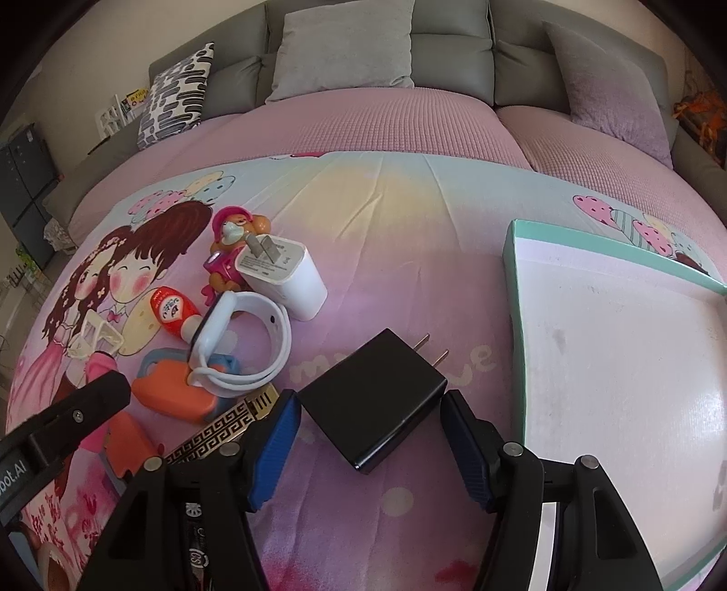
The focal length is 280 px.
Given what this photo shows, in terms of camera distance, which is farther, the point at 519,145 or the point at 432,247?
the point at 519,145

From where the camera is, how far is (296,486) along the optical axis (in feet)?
0.362

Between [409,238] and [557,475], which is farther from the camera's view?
[409,238]

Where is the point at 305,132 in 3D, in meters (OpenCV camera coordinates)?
(-0.101, -0.299, 0.361)

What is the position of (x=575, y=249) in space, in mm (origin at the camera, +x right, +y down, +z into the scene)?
(137, -47, 143)

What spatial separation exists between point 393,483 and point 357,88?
770 millimetres

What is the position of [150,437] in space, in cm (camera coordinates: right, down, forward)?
(-13.5, 7.2, 12.3)

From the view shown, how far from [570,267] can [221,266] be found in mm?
235

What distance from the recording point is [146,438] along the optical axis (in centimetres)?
11.7

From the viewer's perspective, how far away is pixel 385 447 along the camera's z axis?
9.8 cm

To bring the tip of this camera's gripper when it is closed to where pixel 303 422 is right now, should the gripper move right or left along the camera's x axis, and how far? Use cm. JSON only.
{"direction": "left", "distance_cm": 3.3}

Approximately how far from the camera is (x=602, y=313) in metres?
0.133

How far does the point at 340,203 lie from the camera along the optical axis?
216 mm

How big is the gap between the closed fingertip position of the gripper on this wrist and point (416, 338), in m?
0.040

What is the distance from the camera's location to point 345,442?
97 millimetres

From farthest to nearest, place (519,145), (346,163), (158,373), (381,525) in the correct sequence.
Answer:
(519,145)
(346,163)
(158,373)
(381,525)

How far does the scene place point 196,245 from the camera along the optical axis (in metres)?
0.208

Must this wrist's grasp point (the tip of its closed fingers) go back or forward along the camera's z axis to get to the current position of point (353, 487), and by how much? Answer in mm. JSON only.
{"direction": "back", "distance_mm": 20}

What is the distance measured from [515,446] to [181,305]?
0.645 feet

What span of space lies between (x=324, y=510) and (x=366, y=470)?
3.1 centimetres

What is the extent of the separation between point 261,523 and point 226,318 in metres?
0.100

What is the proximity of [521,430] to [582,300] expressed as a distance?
10.8cm

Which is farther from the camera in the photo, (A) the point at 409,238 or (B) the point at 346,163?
(B) the point at 346,163

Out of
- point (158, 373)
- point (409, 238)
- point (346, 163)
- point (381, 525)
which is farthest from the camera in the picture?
point (346, 163)

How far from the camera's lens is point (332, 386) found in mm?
111

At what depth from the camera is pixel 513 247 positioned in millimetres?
131

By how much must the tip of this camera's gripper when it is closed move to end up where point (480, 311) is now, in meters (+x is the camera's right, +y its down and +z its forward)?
(0.062, -0.042, 0.020)
